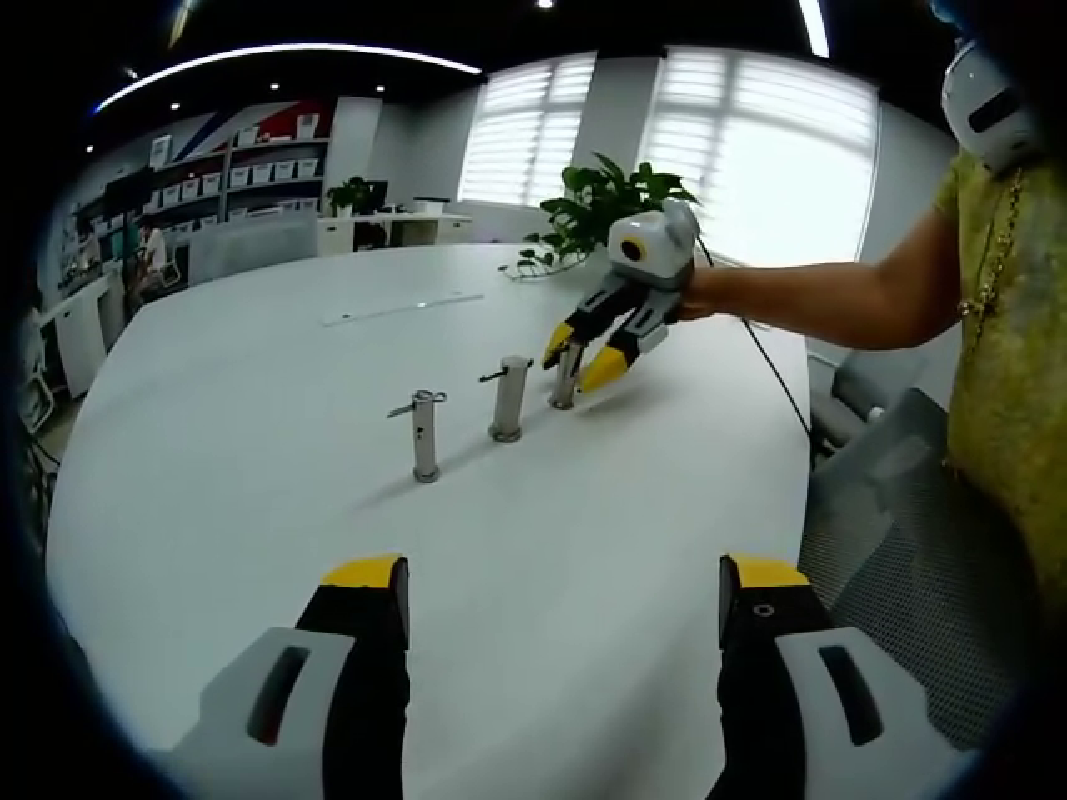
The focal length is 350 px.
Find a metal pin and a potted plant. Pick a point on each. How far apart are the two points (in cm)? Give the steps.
Metal pin: at (569, 367), depth ≈ 31.0 cm
Potted plant: at (602, 195), depth ≈ 75.9 cm
Difference in the image plane ≈ 49.9 cm
Depth difference = 75.9 - 31.0 = 44.9 cm
Straight-line distance = √(difference in the image plane² + depth difference²) = √(49.9² + 44.9²) = 67.1 cm
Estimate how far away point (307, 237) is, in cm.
77.0
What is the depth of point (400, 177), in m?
4.194
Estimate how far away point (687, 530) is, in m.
0.222
